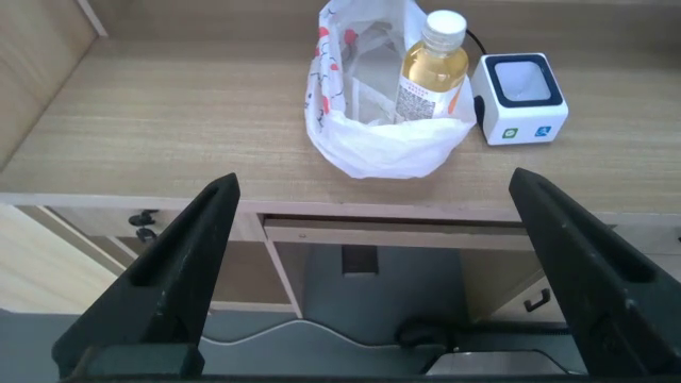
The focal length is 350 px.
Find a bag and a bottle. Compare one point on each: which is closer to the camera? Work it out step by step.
Bag: at (371, 106), depth ≈ 50.1 cm
Bottle: at (432, 59), depth ≈ 33.5 cm
Depths: 33.5 < 50.1
Closer: bottle
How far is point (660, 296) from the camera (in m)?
0.074
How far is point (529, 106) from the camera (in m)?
0.434
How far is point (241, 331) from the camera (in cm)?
100.9
